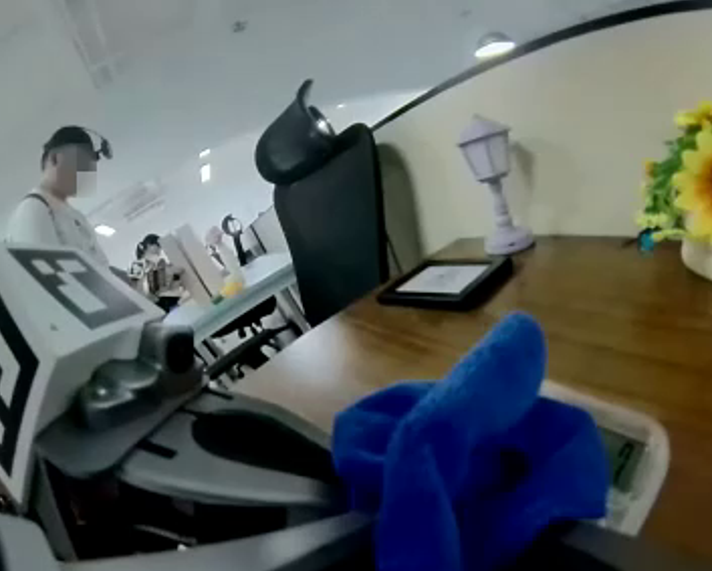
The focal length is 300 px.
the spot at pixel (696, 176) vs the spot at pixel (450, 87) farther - the spot at pixel (450, 87)
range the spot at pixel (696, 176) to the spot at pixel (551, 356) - 7 in
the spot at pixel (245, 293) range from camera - 45 in
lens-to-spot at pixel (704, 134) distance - 4 in
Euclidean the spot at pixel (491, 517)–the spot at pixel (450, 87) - 22 in
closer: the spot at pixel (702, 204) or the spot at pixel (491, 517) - the spot at pixel (491, 517)
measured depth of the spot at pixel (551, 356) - 7 in
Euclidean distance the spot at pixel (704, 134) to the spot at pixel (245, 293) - 48 in
